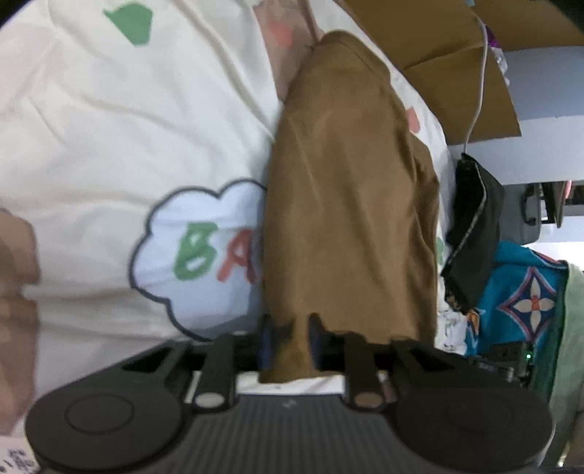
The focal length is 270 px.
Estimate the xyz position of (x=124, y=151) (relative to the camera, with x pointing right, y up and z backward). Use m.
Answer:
(-0.096, 0.060, -0.123)

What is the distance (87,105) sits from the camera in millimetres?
100

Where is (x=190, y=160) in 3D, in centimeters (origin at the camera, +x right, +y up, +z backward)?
(-6.8, 6.4, -16.1)

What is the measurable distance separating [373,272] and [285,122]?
0.527 ft

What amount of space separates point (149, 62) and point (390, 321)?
0.302 metres

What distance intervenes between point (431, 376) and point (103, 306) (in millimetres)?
146

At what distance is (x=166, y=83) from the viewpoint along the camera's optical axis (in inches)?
5.38

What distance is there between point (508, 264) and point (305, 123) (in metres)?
0.758

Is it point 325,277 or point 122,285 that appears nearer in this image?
point 122,285

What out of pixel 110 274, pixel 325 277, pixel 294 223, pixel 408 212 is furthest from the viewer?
pixel 408 212

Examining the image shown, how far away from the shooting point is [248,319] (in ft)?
0.604

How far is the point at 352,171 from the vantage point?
0.239m

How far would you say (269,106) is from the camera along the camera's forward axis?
0.198m

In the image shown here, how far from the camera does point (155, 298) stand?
139mm

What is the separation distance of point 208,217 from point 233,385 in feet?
0.421

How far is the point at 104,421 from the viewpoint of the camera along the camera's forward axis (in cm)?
4.0

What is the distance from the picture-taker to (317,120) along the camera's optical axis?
218 millimetres

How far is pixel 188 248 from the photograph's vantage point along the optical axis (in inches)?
6.23

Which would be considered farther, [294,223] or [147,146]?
[294,223]

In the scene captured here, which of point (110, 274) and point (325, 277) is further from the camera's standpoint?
point (325, 277)

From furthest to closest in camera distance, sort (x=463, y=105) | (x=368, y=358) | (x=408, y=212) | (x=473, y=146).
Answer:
(x=473, y=146) > (x=463, y=105) > (x=408, y=212) > (x=368, y=358)

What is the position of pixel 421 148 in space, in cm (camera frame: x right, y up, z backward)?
(21.1, 17.3, -36.4)

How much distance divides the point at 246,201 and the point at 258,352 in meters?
0.129
